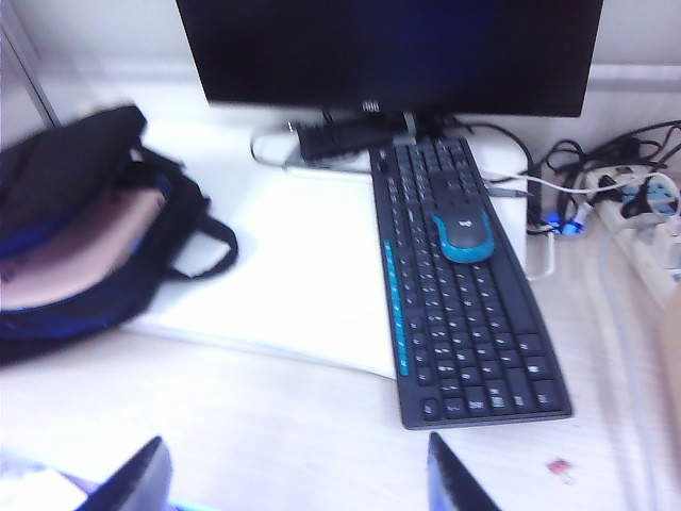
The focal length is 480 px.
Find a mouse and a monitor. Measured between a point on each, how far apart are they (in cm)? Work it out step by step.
Mouse: at (464, 228), depth ≈ 51.2 cm
Monitor: at (369, 55), depth ≈ 63.1 cm
Gap in the image plane ≈ 24.9 cm
Depth gap = 63.1 - 51.2 = 11.9 cm
Distance = √(gap in the image plane² + depth gap²) = √(24.9² + 11.9²) = 27.6 cm
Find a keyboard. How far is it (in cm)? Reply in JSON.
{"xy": [476, 362], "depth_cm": 44.1}
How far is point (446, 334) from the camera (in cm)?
46.2
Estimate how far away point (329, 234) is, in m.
0.63
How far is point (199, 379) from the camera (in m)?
0.55
